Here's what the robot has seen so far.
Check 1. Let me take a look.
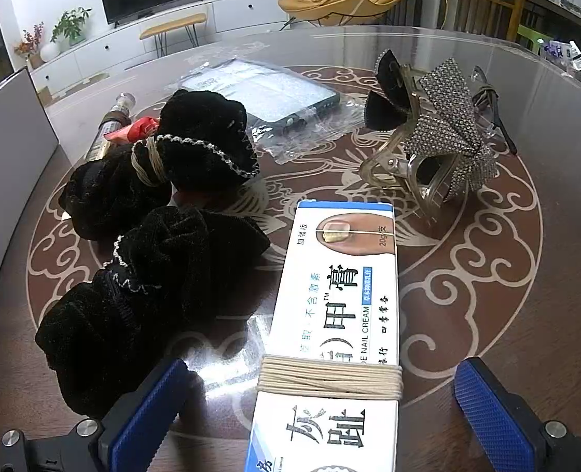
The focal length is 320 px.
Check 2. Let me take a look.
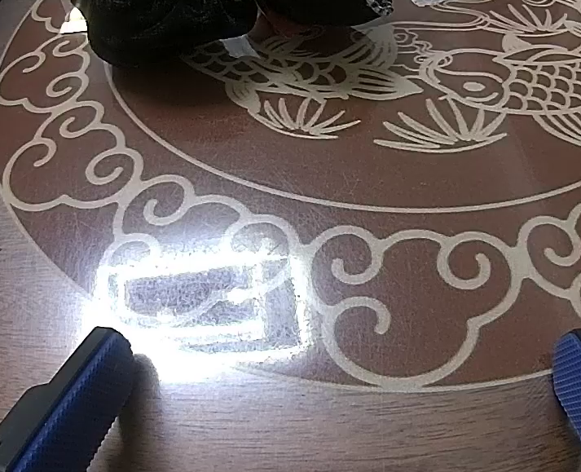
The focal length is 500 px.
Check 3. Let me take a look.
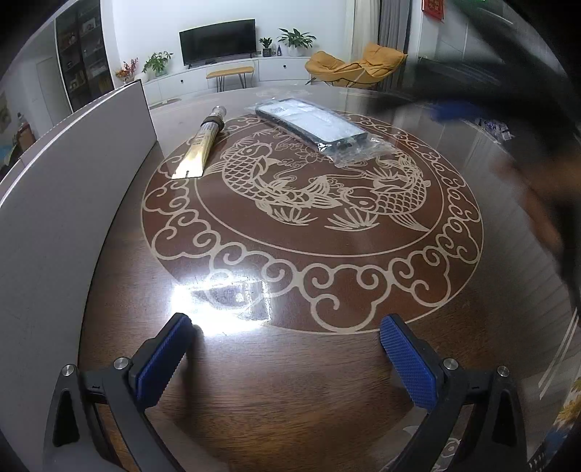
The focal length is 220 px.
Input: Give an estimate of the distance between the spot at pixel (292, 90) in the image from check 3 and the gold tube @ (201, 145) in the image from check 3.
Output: 346 mm
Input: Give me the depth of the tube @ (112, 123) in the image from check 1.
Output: 255 mm
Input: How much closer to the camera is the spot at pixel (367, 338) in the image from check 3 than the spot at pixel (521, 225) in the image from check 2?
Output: 24 mm
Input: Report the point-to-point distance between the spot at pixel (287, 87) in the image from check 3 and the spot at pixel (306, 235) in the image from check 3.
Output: 486 mm
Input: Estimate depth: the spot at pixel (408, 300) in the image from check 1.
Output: 142 mm
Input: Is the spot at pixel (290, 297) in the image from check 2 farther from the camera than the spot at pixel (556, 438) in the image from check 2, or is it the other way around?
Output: The spot at pixel (290, 297) in the image from check 2
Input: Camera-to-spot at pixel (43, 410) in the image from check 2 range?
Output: 87 mm
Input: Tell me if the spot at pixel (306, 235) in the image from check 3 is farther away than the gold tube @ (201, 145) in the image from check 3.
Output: No
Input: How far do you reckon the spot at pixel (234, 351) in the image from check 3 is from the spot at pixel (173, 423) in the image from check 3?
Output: 63 mm
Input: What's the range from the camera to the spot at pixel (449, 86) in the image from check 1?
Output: 131 mm
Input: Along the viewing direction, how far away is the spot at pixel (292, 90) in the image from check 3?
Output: 433 mm
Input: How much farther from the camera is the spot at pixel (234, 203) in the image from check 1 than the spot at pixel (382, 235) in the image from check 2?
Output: 44 mm
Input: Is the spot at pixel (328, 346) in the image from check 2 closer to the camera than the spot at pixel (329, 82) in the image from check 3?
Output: Yes
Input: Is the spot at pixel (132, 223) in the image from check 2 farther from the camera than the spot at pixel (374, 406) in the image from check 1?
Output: Yes
